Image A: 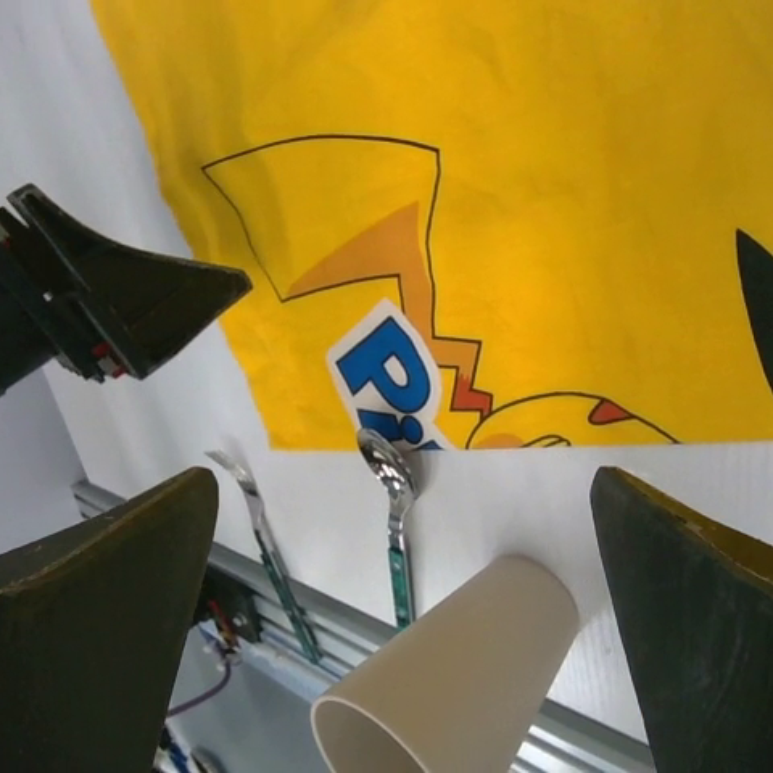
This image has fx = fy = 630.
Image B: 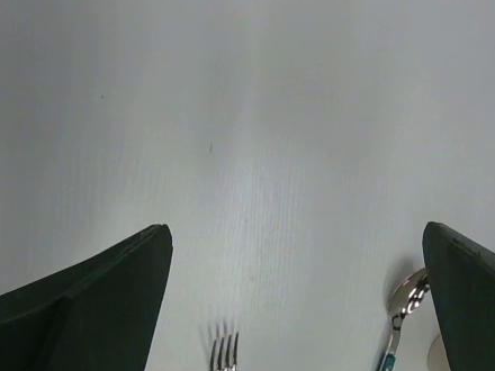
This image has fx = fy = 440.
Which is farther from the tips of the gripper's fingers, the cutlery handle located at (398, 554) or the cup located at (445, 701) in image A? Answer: cutlery handle
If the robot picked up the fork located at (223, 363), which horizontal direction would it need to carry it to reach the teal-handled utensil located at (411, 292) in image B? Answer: right
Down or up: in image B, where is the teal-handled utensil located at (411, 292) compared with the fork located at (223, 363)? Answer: up
